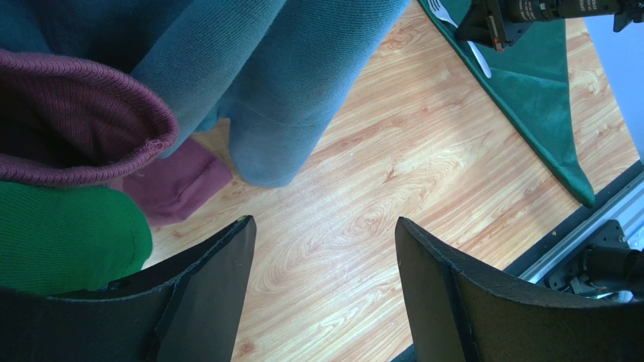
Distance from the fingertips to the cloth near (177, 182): 9.4 inches.
